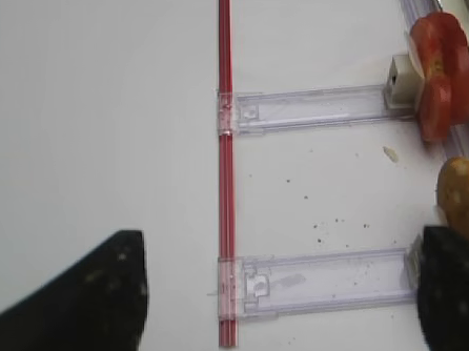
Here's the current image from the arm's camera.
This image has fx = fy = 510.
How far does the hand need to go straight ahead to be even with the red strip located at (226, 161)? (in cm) The red strip located at (226, 161) is 22.6 cm ahead.
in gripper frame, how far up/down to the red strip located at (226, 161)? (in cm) The up/down move of the end effector in its own frame that lines it up with the red strip located at (226, 161) is 7.0 cm down.
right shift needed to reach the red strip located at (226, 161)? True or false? false
